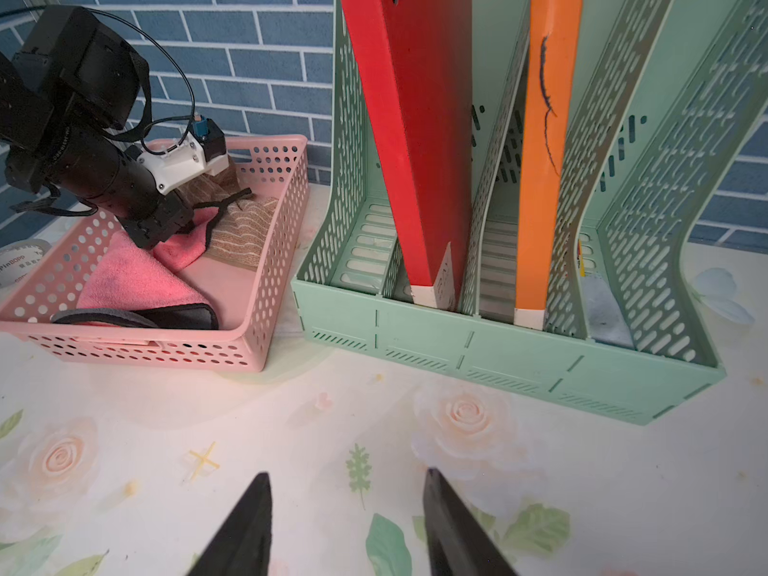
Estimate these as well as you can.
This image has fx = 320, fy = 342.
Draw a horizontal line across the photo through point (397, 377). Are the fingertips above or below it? The fingertips appear below point (397, 377) in the photo.
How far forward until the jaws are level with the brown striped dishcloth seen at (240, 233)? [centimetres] Roughly 37.8 cm.
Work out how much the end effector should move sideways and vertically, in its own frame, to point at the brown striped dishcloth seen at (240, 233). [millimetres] In the end effector's frame, pointing the fingers straight at the brown striped dishcloth seen at (240, 233) calls for a shift of 140 mm left and 39 mm down.
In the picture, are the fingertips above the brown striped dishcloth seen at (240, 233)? No.
